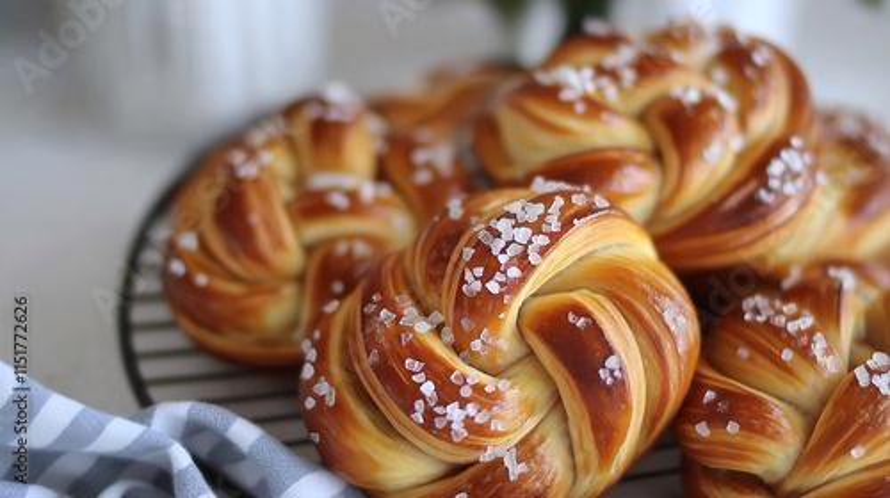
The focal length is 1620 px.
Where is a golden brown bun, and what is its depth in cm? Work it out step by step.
Pixel: (671, 139)
Opposite edges: (504, 93), (821, 185)
Span in the image = √((821 − 504)² + (185 − 93)²) = 330 px
Real span ≈ 9.5 cm
Depth = focal length × real span / span in the image = 1620 × 9.5 / 330 = 46.6 cm
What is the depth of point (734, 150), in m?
0.460
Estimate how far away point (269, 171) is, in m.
0.488
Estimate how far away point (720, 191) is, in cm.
45.4
